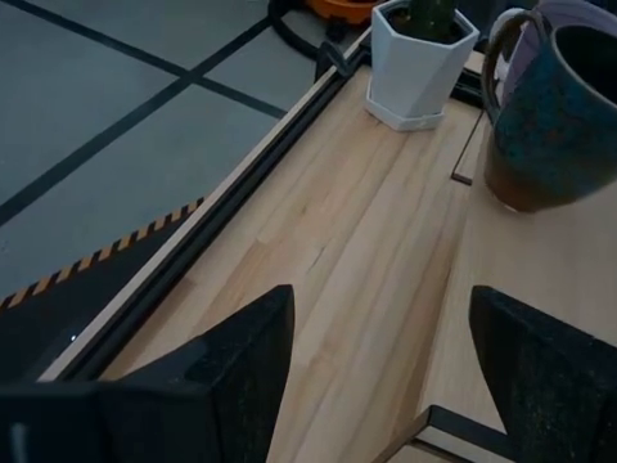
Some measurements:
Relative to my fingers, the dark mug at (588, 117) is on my right.
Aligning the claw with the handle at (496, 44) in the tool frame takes 10.0cm right and 8.5cm up.
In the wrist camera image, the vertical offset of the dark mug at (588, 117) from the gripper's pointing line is 3.8cm up.
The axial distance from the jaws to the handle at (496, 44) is 25.2cm.
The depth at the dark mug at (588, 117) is 23.9cm.
